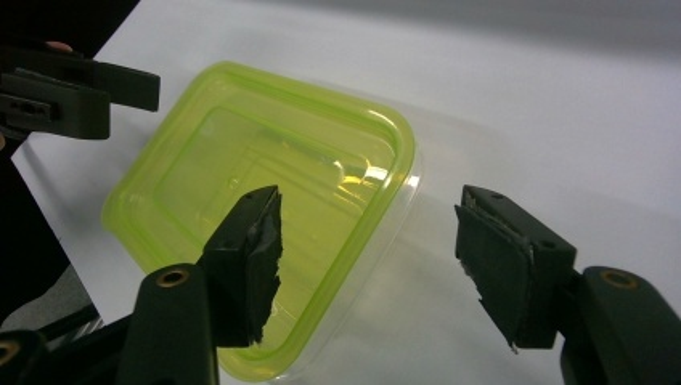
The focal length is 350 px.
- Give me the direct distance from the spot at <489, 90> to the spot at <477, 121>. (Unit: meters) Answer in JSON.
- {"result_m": 0.018}
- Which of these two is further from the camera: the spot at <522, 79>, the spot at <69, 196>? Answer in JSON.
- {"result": "spot at <69, 196>"}
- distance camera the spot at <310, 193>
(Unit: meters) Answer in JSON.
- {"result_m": 0.194}
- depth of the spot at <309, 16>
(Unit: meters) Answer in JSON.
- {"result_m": 0.258}
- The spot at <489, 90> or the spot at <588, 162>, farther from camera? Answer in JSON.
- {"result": "spot at <489, 90>"}
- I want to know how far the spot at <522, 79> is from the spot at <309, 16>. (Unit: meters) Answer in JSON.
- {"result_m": 0.162}
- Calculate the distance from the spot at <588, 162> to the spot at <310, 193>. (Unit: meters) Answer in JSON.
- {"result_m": 0.130}
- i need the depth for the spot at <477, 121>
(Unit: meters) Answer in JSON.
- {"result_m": 0.170}
